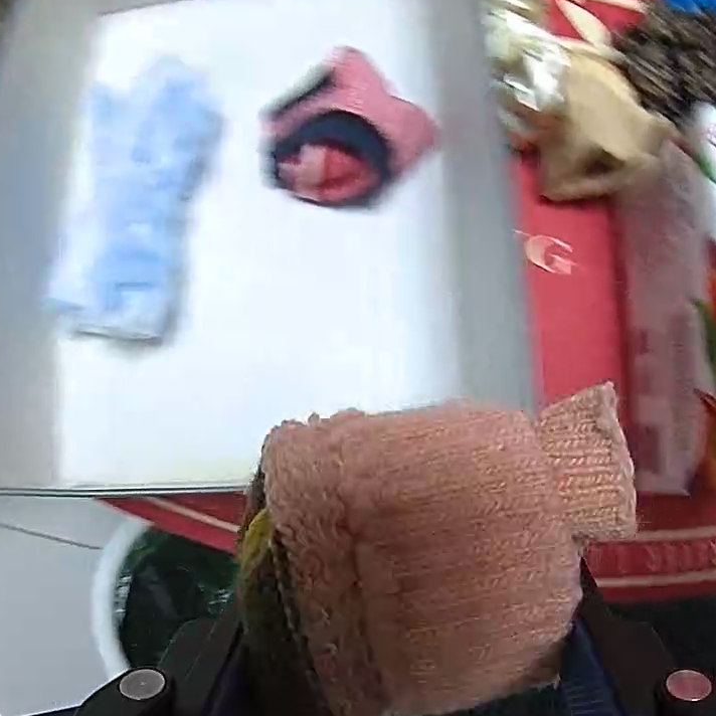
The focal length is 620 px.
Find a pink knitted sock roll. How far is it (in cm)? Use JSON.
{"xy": [441, 564], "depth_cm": 9.1}
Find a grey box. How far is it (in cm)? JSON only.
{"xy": [492, 202], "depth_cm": 21.0}
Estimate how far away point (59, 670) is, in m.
0.648
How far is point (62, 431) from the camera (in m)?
0.258
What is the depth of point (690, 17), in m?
0.257
